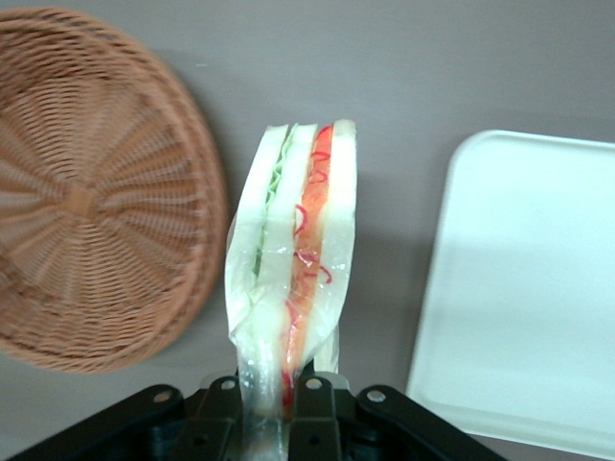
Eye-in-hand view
Along the camera's viewing axis, the basket @ [86, 202] is 34.3 cm out.
The vector from the tray @ [538, 287] to the sandwich @ [293, 254] has a length of 27.2 cm.
From where the picture was taken, the sandwich @ [293, 254] is about 13.9 cm away.
Measured from the camera, the farther of the spot at [118, 51] and the tray @ [538, 287] is the tray @ [538, 287].
Along the camera's viewing axis, the spot at [303, 333] is 12.7 cm out.
